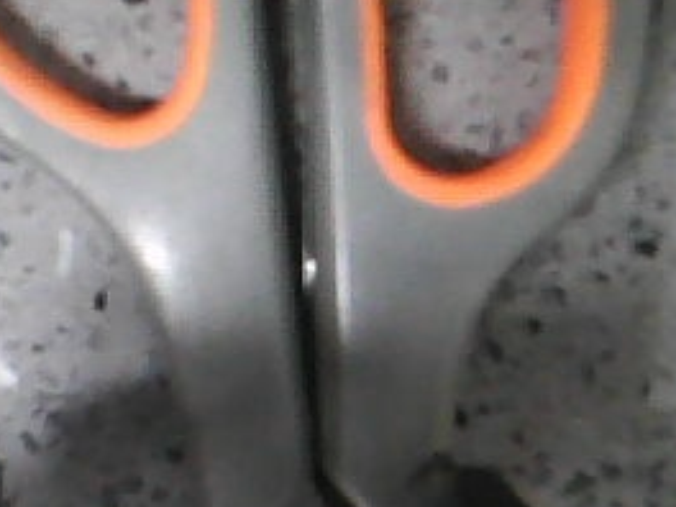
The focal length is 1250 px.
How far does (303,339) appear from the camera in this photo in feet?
0.437

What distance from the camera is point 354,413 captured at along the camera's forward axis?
13.2cm

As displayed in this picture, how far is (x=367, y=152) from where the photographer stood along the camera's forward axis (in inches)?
5.03

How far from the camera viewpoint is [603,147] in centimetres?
12.9

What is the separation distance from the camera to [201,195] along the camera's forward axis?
127mm

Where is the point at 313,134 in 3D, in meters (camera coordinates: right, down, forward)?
(-0.003, -0.012, 0.129)

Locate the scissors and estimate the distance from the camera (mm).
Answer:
(277,226), 130 mm

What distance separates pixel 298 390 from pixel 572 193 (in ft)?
0.114

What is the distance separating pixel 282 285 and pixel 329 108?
19 mm

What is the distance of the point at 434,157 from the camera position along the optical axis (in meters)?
0.133

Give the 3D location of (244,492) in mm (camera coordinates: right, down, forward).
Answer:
(-10, 25, 133)

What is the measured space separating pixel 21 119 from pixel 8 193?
0.045ft

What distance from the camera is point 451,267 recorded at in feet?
0.429

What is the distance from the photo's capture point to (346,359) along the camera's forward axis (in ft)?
0.429

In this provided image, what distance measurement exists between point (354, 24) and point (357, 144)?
0.012m
